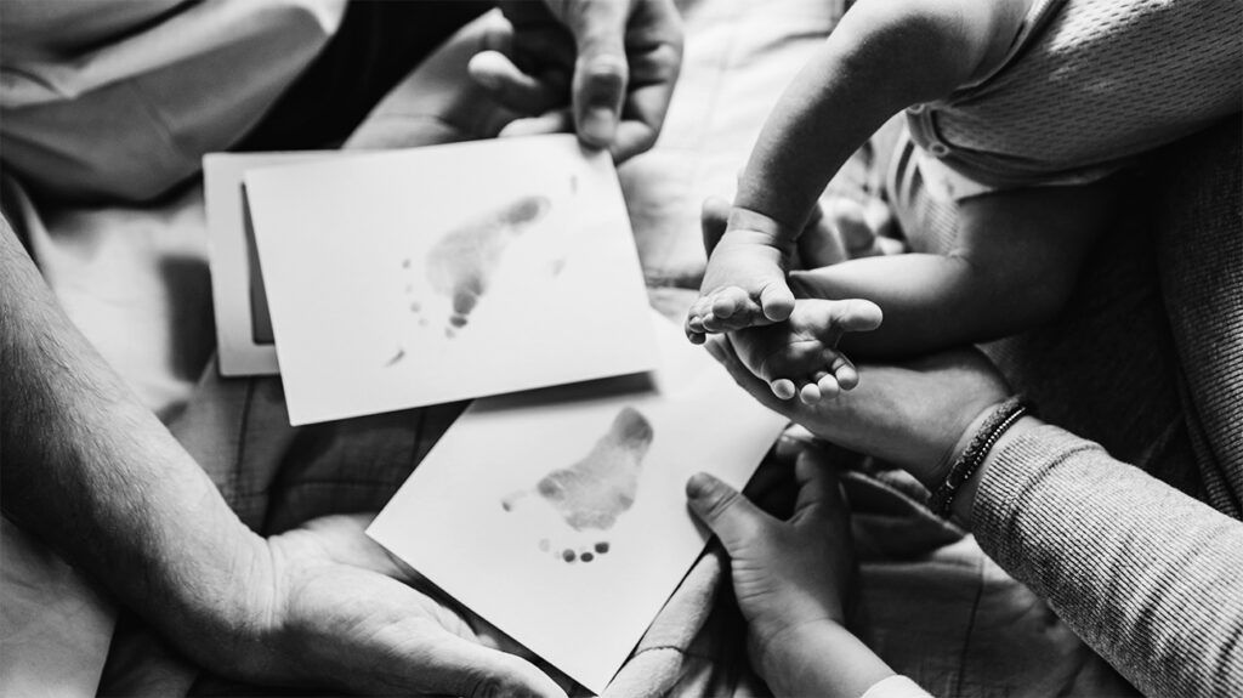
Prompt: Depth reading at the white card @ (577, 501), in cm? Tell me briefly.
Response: Looks like 67.5 cm.

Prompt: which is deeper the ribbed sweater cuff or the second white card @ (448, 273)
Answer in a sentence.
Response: That's the second white card.

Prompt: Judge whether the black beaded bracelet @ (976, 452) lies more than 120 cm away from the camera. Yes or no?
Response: no

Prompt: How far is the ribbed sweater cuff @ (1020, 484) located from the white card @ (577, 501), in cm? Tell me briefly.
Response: Close to 19.0 cm.

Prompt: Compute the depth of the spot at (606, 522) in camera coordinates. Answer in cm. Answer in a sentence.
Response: I'd say 67.2 cm.

